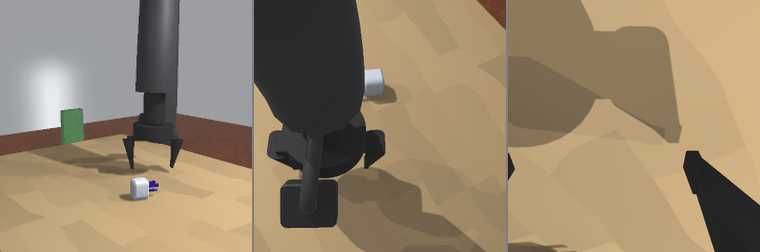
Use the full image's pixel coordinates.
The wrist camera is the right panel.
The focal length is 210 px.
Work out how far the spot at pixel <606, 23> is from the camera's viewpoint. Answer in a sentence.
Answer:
As far as I can tell, the spot at pixel <606, 23> is 7.5 cm from the camera.
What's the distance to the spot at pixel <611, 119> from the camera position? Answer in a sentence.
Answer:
The spot at pixel <611, 119> lies at roughly 9.8 cm from the camera.
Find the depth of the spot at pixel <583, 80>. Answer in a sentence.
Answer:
The spot at pixel <583, 80> lies at roughly 8.7 cm from the camera.
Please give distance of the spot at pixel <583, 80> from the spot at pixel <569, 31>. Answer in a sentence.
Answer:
As the crow flies, the spot at pixel <583, 80> to the spot at pixel <569, 31> is 1.9 cm.
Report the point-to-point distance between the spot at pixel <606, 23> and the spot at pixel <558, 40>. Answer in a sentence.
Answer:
Going straight from the spot at pixel <606, 23> to the spot at pixel <558, 40> covers 1.9 cm.
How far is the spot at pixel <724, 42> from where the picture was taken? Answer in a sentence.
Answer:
Relative to the camera, the spot at pixel <724, 42> sits at a depth of 8.1 cm.
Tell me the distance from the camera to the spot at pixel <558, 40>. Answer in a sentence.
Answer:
As far as I can tell, the spot at pixel <558, 40> is 7.8 cm from the camera.
